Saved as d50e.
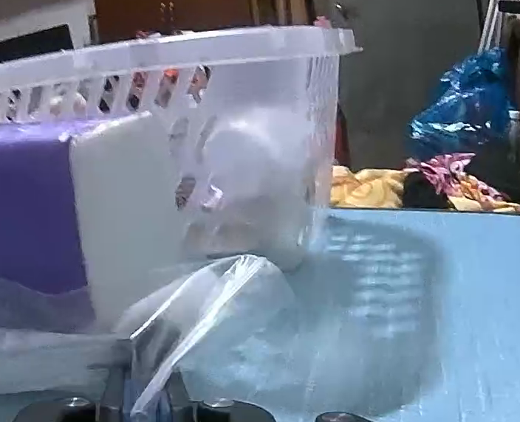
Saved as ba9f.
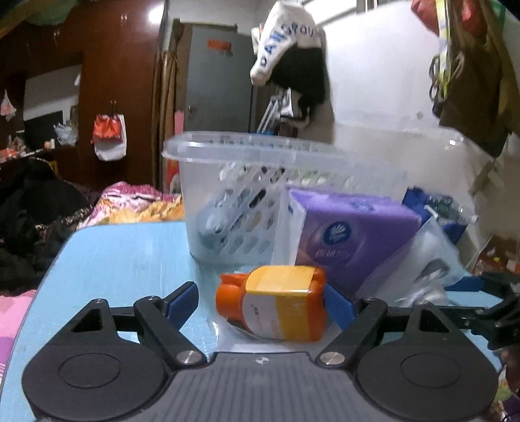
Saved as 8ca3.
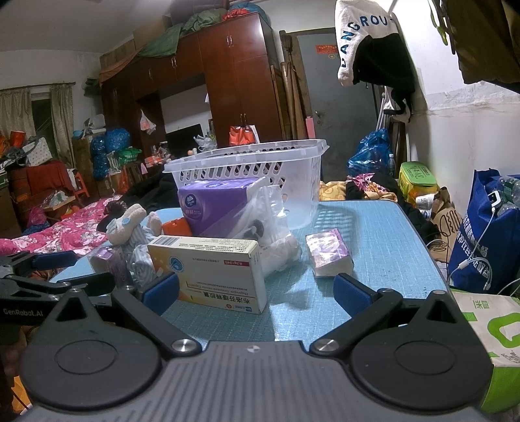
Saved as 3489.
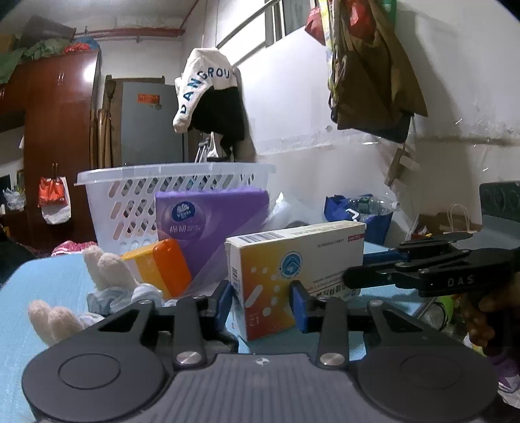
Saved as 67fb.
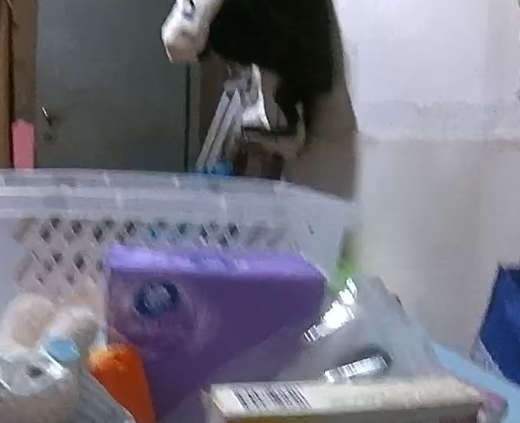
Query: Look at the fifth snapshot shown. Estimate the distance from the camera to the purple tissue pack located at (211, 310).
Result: 0.303 metres
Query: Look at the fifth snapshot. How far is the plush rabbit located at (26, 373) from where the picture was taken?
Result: 0.188 metres
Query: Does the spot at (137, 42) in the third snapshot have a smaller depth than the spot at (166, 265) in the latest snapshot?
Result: no
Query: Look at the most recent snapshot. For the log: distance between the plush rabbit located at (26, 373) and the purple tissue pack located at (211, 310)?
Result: 0.127 metres
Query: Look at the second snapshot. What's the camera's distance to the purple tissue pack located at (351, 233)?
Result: 0.175 metres
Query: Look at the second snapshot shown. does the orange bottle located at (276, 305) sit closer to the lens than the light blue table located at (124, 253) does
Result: yes
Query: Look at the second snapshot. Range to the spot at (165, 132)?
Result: 2.297 metres
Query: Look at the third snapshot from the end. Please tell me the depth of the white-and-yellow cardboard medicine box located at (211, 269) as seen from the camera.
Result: 0.214 metres
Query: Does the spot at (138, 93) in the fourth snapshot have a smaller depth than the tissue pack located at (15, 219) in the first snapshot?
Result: no
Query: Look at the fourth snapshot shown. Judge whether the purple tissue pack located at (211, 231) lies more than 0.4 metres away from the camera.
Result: no
